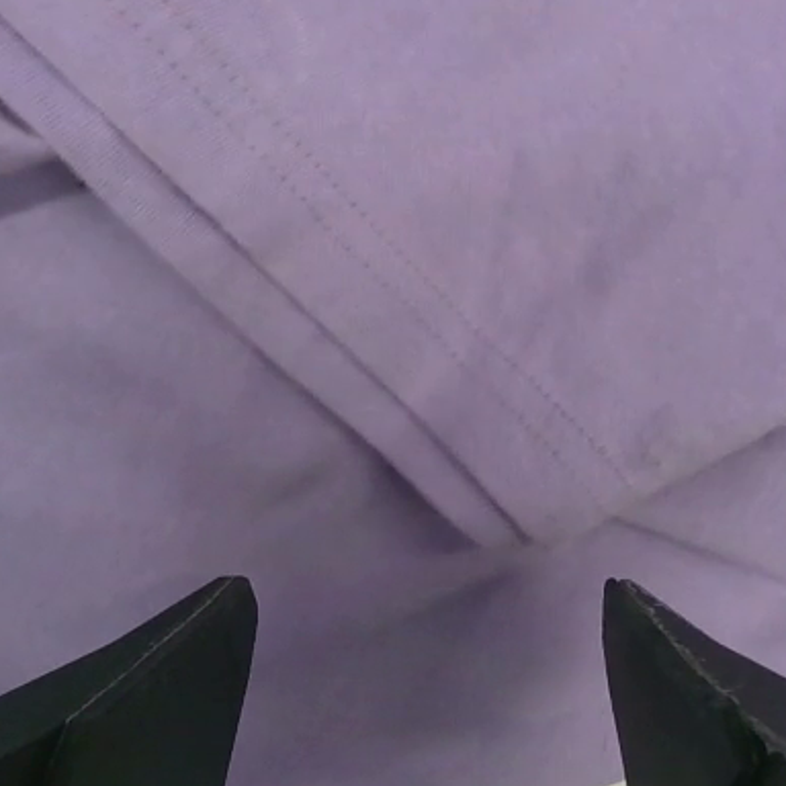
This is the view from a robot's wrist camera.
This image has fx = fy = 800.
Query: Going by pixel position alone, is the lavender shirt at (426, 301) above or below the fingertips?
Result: above
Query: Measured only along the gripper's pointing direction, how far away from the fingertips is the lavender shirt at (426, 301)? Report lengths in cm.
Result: roughly 4.5 centimetres
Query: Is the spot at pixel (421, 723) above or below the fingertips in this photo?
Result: below
